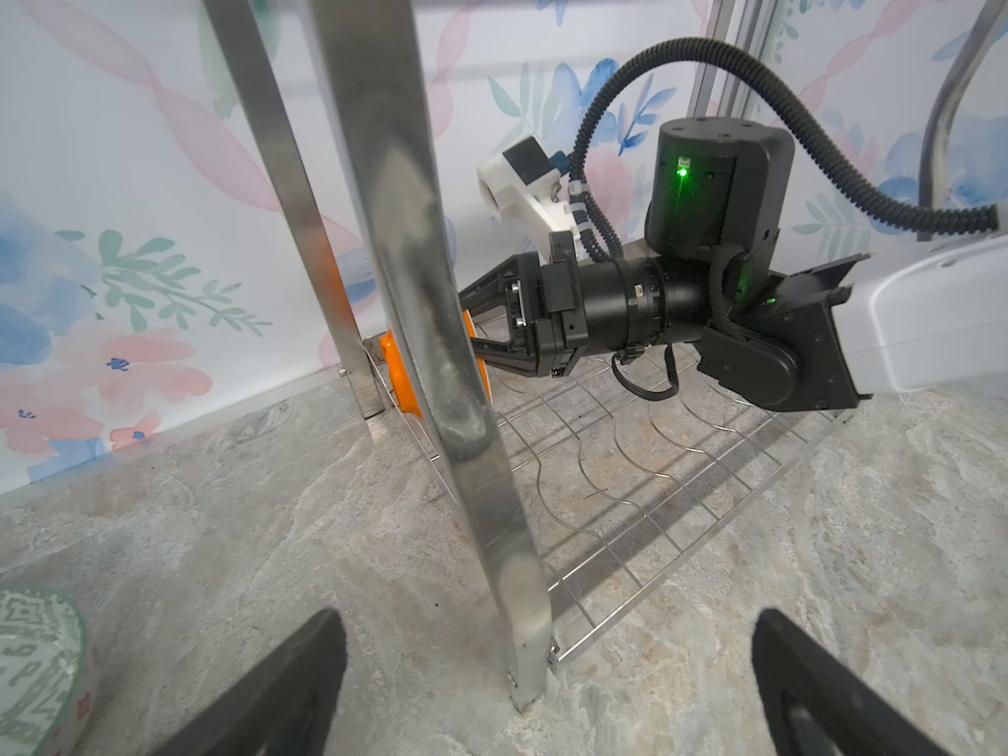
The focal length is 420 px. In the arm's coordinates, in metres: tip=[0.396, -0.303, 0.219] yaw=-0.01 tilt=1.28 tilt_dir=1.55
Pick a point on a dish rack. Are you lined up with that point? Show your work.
Dish rack: pixel (416, 261)
Going straight down, the gripper lands: below the picture
Offset right in the picture ~ -0.036 m
Offset up in the picture ~ 0.068 m
Picture right, in the arm's axes = (cos(yaw), sin(yaw)) = (cos(-0.01), sin(-0.01)) = (1.000, -0.010)
Picture up, in the arm's axes = (-sin(yaw), cos(yaw)) = (0.010, 1.000)
Move = offset right * picture right + offset up * picture up = -0.036 * (1.000, -0.010) + 0.068 * (0.010, 1.000) = (-0.035, 0.068) m
New position = tip + move = (0.396, -0.303) + (-0.035, 0.068) = (0.361, -0.235) m
Distance to move = sqrt((-0.035)**2 + 0.068**2) = 0.076 m
Lined up (within 0.02 m)? 0.076 >= 0.02, so no
